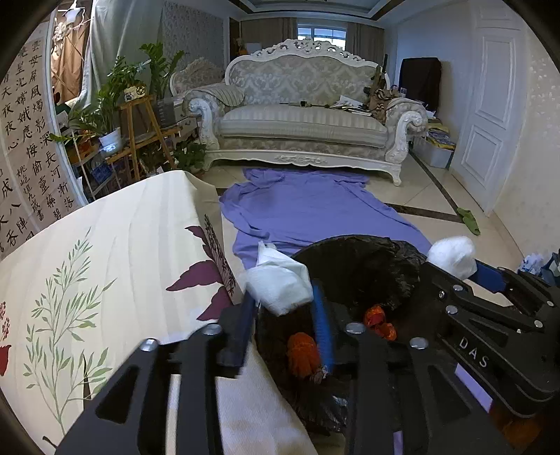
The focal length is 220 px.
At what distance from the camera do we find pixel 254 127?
141.6 cm

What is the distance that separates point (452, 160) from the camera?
1.875 m

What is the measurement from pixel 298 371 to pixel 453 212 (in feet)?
5.841

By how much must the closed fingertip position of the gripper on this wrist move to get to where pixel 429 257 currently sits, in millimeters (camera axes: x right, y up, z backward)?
(115, 17, -9)

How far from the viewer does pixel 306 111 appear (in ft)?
4.493

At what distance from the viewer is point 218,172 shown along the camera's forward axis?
1681 millimetres

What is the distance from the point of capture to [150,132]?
3.558 ft

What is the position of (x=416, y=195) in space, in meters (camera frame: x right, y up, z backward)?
(1.085, 0.329, -1.486)

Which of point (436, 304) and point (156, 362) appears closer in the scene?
point (156, 362)

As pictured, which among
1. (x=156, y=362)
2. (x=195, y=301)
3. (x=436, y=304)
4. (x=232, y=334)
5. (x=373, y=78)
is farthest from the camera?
(x=373, y=78)

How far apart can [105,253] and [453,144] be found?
2961 millimetres

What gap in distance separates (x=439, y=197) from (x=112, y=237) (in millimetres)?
2079

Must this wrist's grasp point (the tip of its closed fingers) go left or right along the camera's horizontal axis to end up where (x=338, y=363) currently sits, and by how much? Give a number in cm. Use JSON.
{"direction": "right", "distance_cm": 2.0}

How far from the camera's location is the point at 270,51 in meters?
1.614

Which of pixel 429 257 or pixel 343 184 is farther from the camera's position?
pixel 343 184

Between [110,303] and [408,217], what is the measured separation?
4.986 ft

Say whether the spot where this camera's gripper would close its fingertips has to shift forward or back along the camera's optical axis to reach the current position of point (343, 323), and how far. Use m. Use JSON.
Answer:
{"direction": "back", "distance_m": 0.048}

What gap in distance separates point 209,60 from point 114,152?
11.252 feet

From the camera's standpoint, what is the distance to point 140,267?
7.26 inches

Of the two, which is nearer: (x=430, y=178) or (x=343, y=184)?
(x=343, y=184)

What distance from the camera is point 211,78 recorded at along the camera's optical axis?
2841mm

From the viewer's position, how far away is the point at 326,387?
0.220 m

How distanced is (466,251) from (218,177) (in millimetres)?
1706

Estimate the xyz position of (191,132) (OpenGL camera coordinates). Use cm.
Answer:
(-118.9, 133.7, -238.8)

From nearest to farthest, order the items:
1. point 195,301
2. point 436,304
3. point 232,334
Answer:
point 232,334, point 195,301, point 436,304

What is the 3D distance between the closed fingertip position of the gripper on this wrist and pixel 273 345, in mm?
138

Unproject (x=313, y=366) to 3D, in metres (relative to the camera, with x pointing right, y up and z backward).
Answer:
(0.045, -0.195, -0.276)
